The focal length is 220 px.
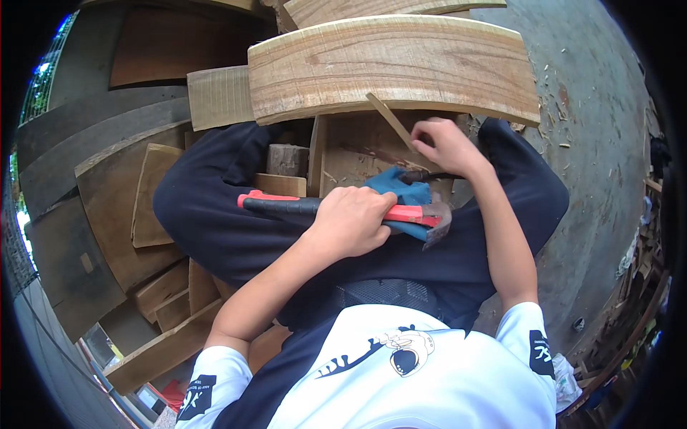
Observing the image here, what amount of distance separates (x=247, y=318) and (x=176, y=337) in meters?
0.53

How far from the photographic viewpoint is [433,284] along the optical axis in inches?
13.74

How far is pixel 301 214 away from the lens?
322 millimetres

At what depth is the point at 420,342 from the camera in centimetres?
19.9

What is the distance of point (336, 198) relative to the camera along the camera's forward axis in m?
0.29

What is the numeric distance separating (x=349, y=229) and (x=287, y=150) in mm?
338

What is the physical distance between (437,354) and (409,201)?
0.22 meters

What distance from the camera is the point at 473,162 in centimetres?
27.8

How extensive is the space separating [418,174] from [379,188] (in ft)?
0.39

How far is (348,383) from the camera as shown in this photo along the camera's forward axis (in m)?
0.17

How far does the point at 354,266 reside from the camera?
1.116ft

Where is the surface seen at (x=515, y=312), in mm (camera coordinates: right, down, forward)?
(264, 141, 233)

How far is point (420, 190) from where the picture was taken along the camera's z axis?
12.56 inches

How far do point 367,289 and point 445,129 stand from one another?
0.28 meters

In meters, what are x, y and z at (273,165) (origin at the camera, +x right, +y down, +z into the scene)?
(-0.171, -0.135, 0.530)

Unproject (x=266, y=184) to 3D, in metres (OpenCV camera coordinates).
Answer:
(-0.188, -0.086, 0.530)

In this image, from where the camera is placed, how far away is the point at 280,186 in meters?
0.52
